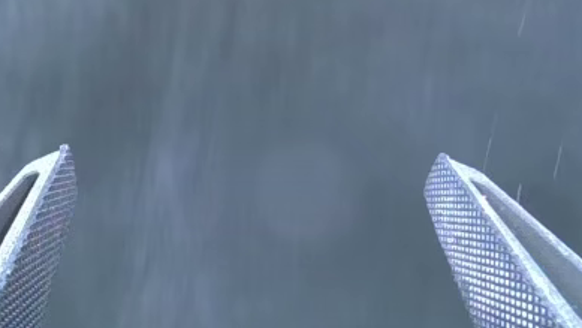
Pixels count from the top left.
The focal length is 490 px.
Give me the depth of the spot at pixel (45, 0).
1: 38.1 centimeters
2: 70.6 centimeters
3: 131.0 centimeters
1
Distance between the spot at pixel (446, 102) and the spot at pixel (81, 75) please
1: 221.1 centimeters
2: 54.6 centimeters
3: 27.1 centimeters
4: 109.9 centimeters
3
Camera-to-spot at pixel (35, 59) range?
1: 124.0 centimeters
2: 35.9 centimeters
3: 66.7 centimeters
2
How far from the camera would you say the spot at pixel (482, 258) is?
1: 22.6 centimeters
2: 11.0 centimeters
2
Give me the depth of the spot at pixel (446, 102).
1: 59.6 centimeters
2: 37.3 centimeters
2
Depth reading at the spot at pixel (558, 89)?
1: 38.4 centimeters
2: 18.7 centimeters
1
